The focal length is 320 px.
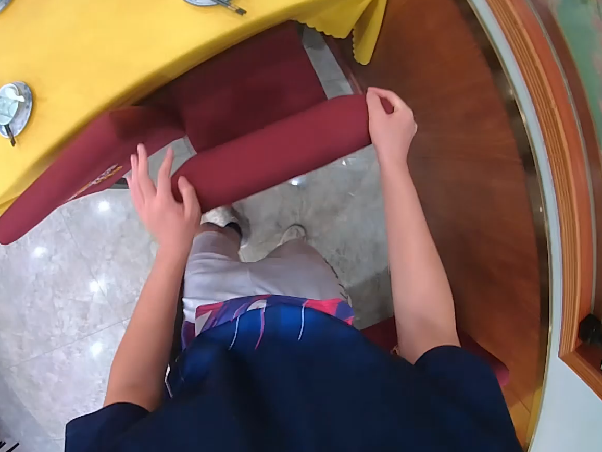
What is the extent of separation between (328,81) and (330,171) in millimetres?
411

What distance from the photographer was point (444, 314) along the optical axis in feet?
1.230

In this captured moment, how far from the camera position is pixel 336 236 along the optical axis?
150.0cm

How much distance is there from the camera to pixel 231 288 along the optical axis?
59.2 centimetres

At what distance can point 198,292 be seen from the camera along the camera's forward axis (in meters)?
0.608

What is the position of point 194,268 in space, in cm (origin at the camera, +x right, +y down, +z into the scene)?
(-23.7, 9.4, 67.9)

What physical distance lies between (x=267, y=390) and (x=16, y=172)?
870 mm

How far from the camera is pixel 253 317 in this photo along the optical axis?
1.472ft

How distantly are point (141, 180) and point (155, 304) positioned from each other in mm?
187

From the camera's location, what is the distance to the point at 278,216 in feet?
4.618

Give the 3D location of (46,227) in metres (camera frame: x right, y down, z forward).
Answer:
(-1.387, -0.016, 1.353)

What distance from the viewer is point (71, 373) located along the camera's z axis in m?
1.506

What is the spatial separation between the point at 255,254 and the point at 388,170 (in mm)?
1107

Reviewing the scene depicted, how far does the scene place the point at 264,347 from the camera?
0.382 m

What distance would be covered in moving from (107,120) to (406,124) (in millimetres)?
477

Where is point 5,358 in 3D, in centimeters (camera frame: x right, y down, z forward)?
(-223.5, 100.3, 149.4)

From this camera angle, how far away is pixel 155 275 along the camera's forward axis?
0.428 m
